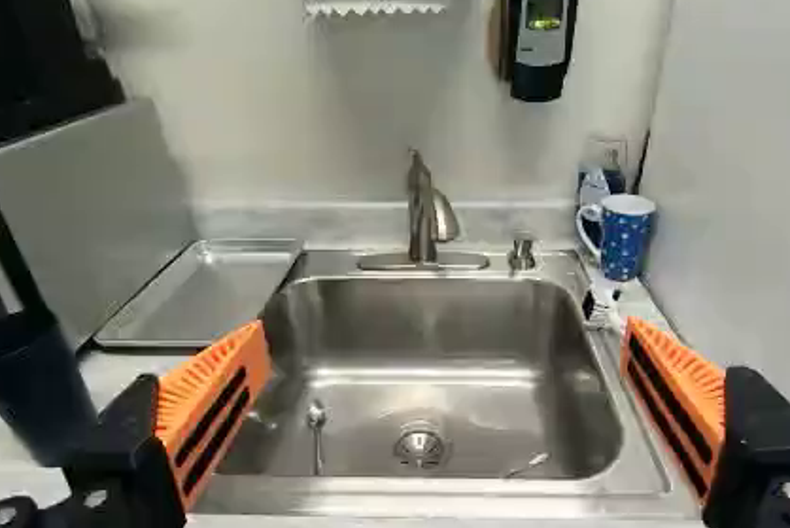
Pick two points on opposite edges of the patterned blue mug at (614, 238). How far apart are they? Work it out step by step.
Real span ≈ 12.3 cm
Edges: (581, 238), (647, 238)
Span in pixels = 647 − 581 = 66 px
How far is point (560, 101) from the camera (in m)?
0.853
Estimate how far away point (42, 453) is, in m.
0.503
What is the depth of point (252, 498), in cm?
48.1
